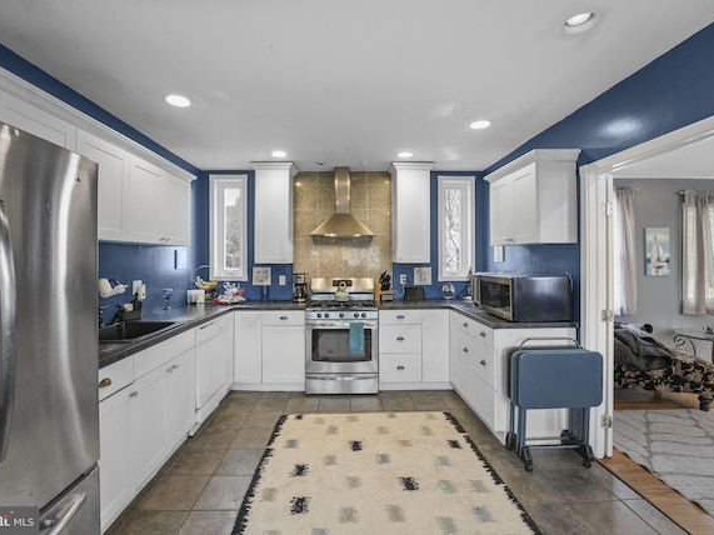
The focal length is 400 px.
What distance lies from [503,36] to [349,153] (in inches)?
88.0

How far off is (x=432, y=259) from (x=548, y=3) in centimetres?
334

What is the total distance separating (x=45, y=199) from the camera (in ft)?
3.92

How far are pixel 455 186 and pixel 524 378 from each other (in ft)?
9.31

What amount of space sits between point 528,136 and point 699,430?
9.33ft

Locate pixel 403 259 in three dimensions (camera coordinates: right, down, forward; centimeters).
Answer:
(53, -9, 464)

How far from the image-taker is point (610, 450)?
2874 millimetres

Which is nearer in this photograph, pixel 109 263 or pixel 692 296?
pixel 109 263

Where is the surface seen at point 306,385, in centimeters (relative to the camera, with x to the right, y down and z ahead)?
(-52, 122, 415)

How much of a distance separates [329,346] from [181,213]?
6.37 ft

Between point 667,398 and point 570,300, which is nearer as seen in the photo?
point 570,300

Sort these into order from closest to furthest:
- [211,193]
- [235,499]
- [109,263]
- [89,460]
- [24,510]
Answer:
[24,510] → [89,460] → [235,499] → [109,263] → [211,193]

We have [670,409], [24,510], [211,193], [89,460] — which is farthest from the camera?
[211,193]

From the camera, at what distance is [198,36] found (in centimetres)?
198

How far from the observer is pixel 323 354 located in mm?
4176

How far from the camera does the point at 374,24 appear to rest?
6.23ft

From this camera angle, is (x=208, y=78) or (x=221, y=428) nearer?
(x=208, y=78)

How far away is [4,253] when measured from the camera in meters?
1.02

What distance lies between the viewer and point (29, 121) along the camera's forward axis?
1.87 meters

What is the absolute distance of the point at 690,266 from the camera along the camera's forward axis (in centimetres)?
516

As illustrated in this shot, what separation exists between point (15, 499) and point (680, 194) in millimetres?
6771

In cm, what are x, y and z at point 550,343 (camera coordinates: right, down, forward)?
(146, 57, 304)

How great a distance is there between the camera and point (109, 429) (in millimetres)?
1956
